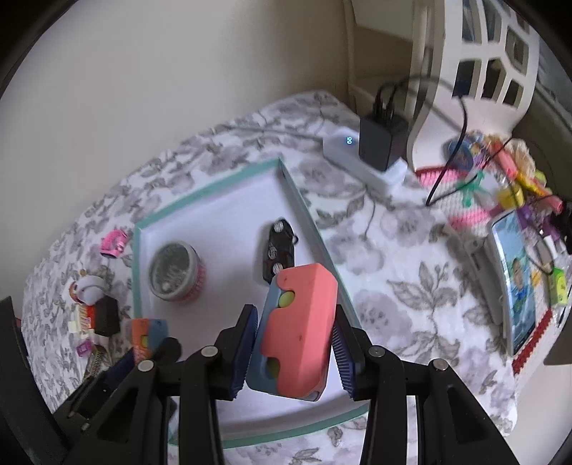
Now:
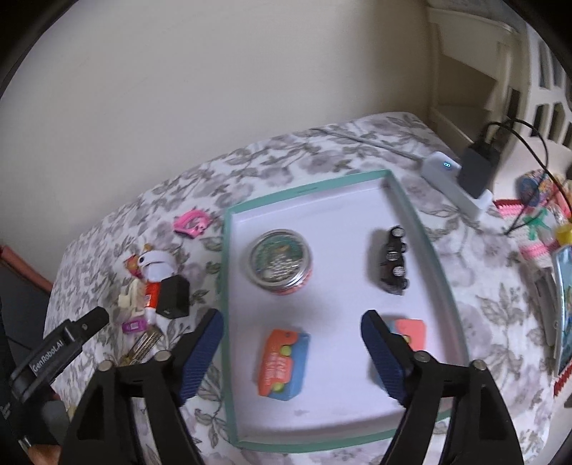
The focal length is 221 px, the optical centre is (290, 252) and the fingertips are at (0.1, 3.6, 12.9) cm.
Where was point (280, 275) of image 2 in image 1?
[173, 286]
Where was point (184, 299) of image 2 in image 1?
[114, 317]
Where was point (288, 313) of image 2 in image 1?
[189, 319]
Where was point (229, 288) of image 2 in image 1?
[142, 302]
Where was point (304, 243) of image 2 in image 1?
[191, 251]
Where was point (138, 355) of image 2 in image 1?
[92, 374]
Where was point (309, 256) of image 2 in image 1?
[197, 264]
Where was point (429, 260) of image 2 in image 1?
[321, 250]
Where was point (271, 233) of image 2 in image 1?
[166, 245]
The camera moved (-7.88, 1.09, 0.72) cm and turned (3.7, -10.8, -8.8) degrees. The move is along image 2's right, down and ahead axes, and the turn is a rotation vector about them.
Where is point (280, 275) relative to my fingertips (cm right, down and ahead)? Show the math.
Match in image 1: (173, 286)
Lens distortion: too large to triangulate
Estimated depth: about 22.3 cm
Right of the camera = (x - centre x) * depth / focal length = (280 - 290) * 22.3 / 221 = -1.0 cm
Down from the camera = (y - centre y) * depth / focal length = (275 - 252) * 22.3 / 221 = 2.3 cm
From the fingertips = (right, down, depth) - fingertips = (-1.0, 2.3, 22.3) - (0.1, 3.6, 12.9) = (-1.1, -1.3, 9.4) cm
Would the fingertips close on that exact spot? no
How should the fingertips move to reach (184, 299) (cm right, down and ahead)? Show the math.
Match in image 1: (114, 317)
Lens distortion: too large to triangulate
Estimated depth: about 26.1 cm
Right of the camera: about -13.8 cm
Down from the camera: about 6.2 cm
From the fingertips = (right, down, depth) - fingertips = (-13.8, 6.2, 26.1) - (0.1, 3.6, 12.9) = (-13.9, 2.6, 13.2) cm
Would the fingertips close on that exact spot? no
